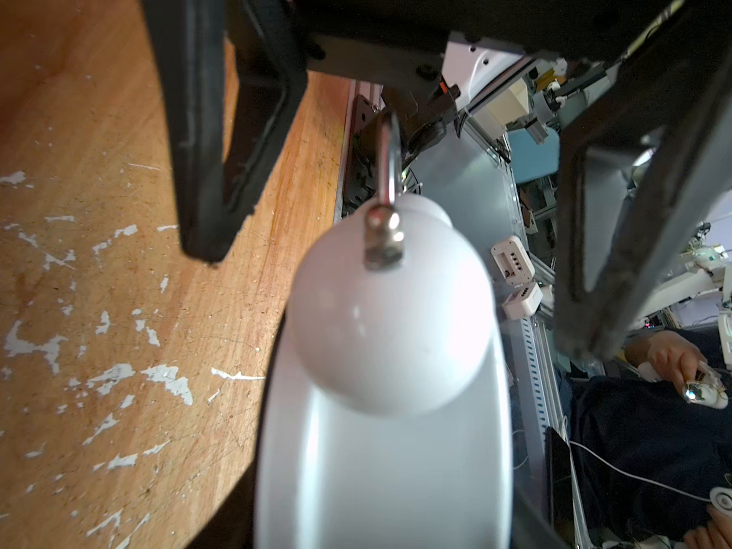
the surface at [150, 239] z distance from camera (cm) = 23.9
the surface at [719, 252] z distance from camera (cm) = 52.4
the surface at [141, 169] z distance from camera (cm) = 24.9
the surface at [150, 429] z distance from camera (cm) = 20.8
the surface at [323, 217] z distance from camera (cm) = 35.7
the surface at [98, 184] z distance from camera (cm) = 22.8
